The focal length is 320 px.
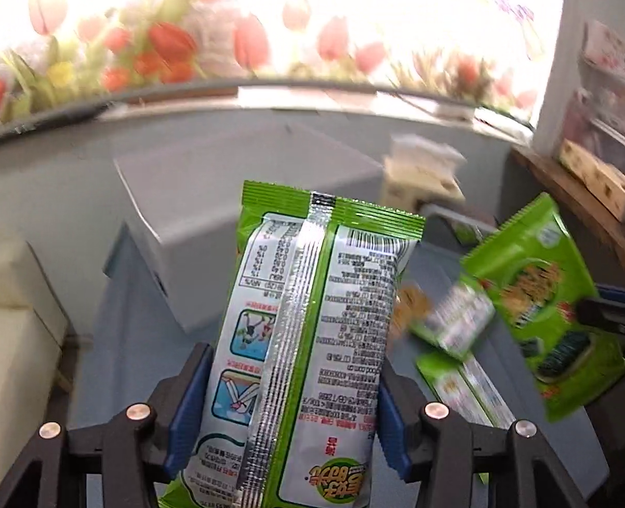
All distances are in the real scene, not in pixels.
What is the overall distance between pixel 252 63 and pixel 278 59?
0.045m

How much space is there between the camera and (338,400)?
9.1 centimetres

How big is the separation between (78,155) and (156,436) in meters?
0.656

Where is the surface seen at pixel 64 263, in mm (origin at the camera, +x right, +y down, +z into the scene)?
(-636, 17, 643)

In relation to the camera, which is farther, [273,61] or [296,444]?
[273,61]

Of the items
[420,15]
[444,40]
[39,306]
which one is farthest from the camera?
[39,306]

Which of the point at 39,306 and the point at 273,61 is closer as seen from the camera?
the point at 273,61

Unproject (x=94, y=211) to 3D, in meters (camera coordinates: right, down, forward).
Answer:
(-0.476, -0.100, 0.581)

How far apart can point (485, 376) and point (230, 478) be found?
310 mm

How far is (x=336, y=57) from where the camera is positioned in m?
0.498

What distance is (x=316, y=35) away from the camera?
0.461 m

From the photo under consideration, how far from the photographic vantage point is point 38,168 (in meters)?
0.475

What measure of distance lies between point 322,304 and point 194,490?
0.080 metres

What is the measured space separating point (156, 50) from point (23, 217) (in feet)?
1.698

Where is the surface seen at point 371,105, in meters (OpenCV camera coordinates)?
(0.132, -0.320, 0.631)

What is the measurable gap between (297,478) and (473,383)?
277 millimetres

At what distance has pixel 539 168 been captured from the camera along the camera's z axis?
59.8 cm

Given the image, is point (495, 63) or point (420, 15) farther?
point (495, 63)

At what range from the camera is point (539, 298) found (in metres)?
0.169

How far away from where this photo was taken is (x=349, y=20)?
453mm

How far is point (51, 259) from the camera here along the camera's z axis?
2.044 feet

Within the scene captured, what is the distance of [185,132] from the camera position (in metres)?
0.536

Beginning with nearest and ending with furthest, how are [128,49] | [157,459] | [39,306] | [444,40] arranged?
1. [157,459]
2. [128,49]
3. [444,40]
4. [39,306]
